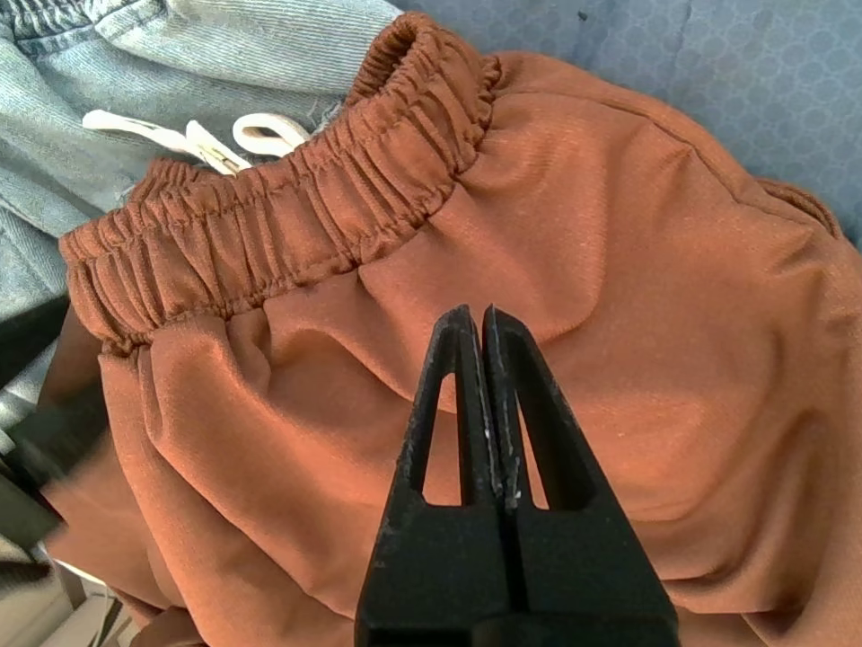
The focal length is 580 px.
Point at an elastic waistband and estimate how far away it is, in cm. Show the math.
Position in the image: (215, 241)
Opposite edges: (83, 320), (498, 72)
Size in pixels = √((498 − 83)² + (320 − 72)²) = 483 px
Actual size ≈ 14.9 cm
Depth = focal length × actual size / size in pixels = 580 × 14.9 / 483 = 17.9 cm
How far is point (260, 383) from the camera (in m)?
0.17
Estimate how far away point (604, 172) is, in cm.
17.5
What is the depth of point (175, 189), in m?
0.16
